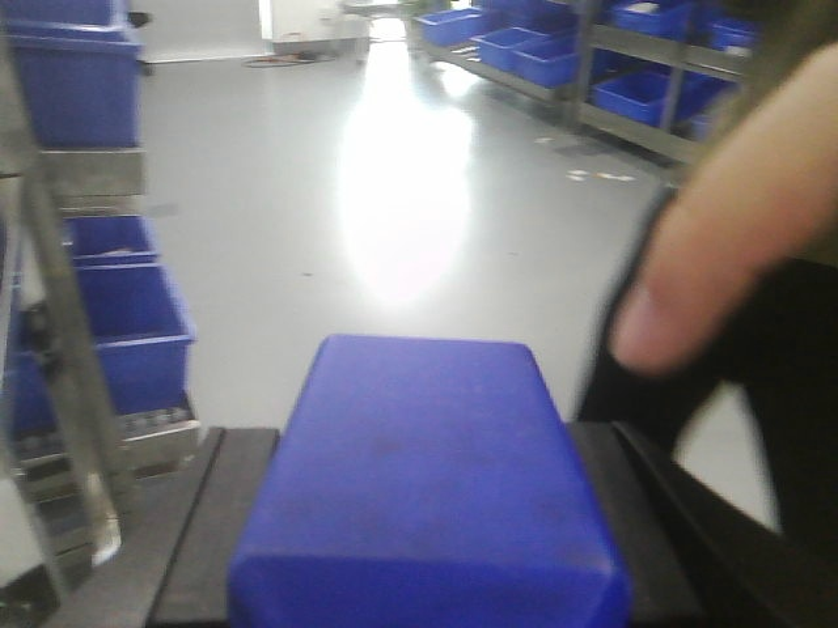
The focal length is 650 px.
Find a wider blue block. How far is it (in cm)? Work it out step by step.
Position in the image: (426, 497)
Opposite edges: (263, 482), (587, 482)
Size in pixels = 587 - 263 = 324 px
True size ≈ 4.1 cm
Distance = focal length * true size / size in pixels = 650 * 4.1 / 324 = 8.2 cm
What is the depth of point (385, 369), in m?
0.11
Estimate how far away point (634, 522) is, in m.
0.09
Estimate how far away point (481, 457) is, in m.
0.09
